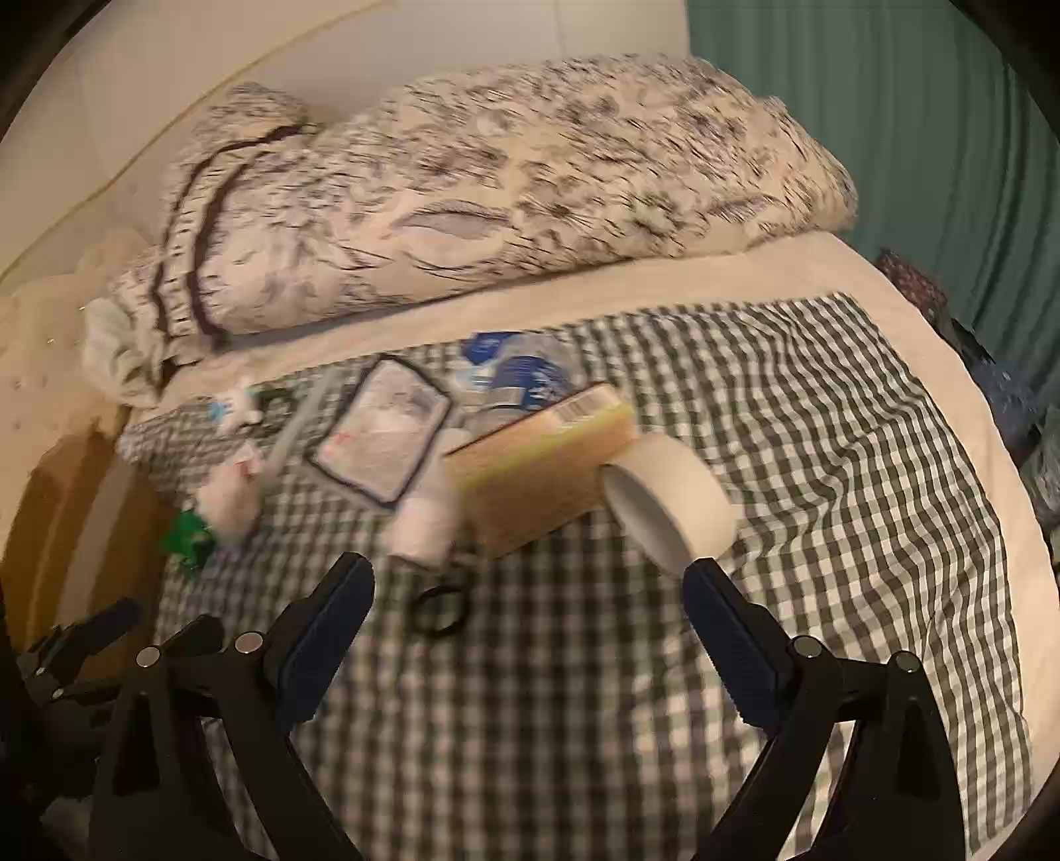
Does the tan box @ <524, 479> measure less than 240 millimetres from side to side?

Yes.

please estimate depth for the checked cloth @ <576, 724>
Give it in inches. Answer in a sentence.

The estimated depth of the checked cloth @ <576, 724> from the camera is 7.1 inches.

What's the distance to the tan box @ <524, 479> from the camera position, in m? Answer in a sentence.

The camera sees the tan box @ <524, 479> at a depth of 0.214 metres.

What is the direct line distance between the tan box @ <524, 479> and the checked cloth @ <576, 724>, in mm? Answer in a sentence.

distance from the tan box @ <524, 479> to the checked cloth @ <576, 724> is roughly 138 millimetres

